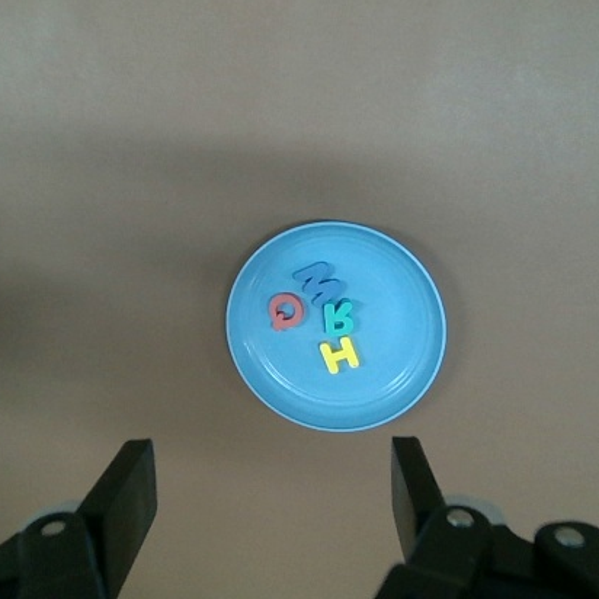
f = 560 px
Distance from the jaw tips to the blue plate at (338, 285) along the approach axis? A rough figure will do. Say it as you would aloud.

Fourteen inches

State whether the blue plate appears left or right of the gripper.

Right

